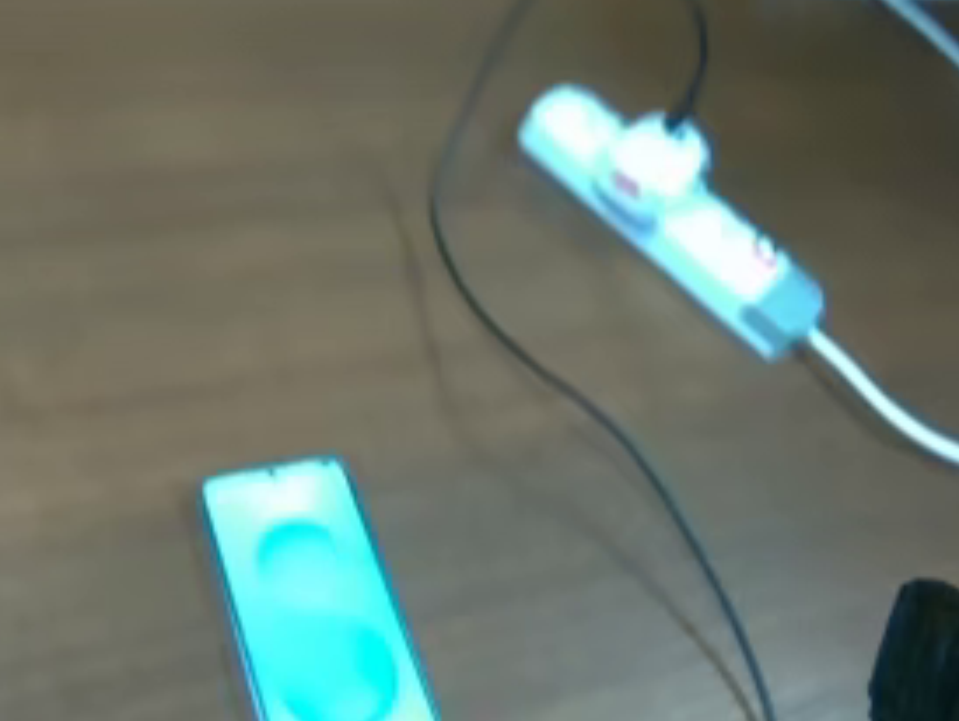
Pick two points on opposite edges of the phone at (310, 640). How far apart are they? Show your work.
True size ~ 7.0 cm
Endpoints: (239, 662), (400, 613)
Size in the image = sqrt((400 - 239)**2 + (662 - 613)**2) = 168 px
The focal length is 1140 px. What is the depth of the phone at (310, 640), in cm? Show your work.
Distance from the camera = focal length * true size / size in the image = 1140 * 7.0 / 168 = 47.5 cm
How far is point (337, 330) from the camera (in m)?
0.579
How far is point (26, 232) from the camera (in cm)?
56.9
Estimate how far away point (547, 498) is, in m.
0.545
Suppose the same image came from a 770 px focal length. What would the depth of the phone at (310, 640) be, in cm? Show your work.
Distance from the camera = focal length * true size / size in the image = 770 * 7.0 / 168 = 32.1 cm
